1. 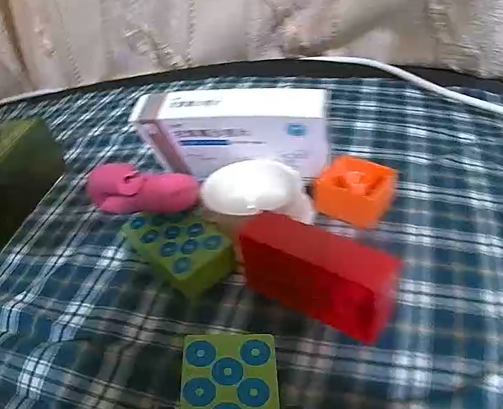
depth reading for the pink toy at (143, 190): 20.4 centimetres
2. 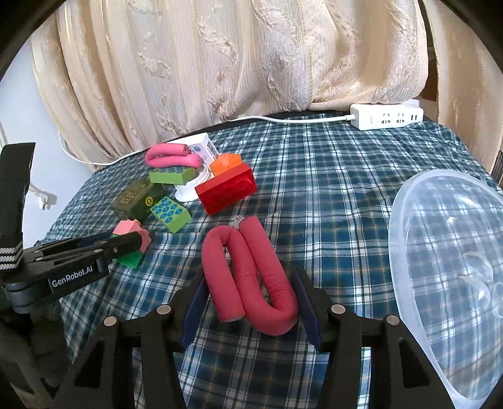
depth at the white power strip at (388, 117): 25.6 centimetres
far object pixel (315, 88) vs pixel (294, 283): Pixel (315, 88)
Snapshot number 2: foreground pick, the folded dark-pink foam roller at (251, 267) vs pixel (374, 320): Pixel (374, 320)
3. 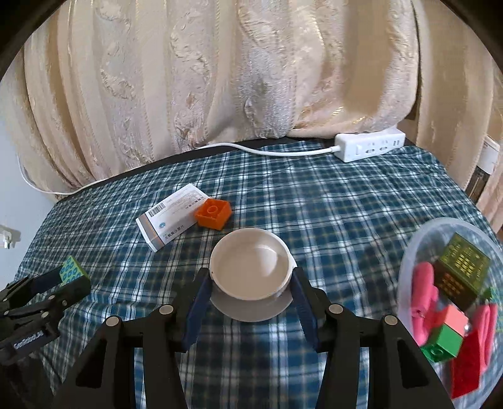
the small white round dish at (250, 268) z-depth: 11.6 centimetres
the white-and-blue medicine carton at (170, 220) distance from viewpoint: 22.8 centimetres
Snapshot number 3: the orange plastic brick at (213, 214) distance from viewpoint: 22.5 centimetres
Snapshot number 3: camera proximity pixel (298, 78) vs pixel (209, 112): Pixel (298, 78)
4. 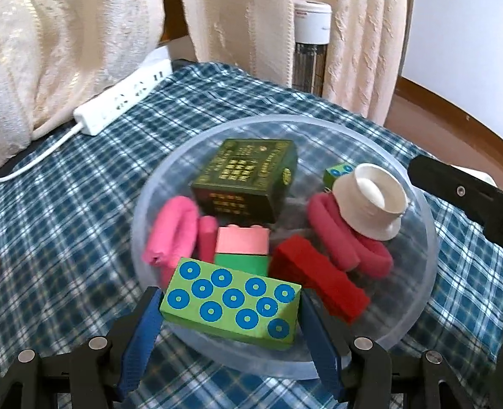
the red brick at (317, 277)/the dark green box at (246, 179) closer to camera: The red brick
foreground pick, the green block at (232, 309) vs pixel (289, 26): The green block at (232, 309)
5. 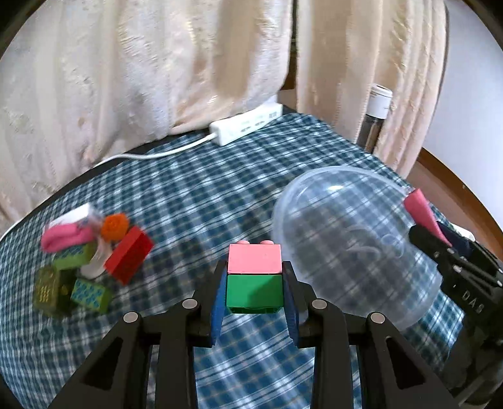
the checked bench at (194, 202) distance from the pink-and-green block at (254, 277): 19.1 centimetres
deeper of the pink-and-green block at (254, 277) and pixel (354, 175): Pixel (354, 175)
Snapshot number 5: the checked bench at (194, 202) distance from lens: 27.1 centimetres
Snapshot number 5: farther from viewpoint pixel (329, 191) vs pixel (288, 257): Pixel (329, 191)
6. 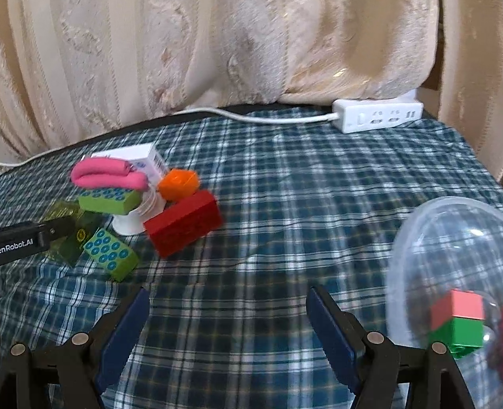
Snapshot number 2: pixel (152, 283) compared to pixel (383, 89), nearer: Pixel (152, 283)
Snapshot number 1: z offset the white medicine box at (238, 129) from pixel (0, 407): 6.5 centimetres
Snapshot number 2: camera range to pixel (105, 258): 9.9 centimetres
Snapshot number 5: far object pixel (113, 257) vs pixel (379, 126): Pixel (379, 126)
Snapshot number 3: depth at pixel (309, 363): 11.7 centimetres
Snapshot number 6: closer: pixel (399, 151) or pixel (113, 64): Pixel (399, 151)
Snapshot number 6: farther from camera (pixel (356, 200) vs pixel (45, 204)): Pixel (45, 204)
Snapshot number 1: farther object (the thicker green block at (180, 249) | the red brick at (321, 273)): The thicker green block
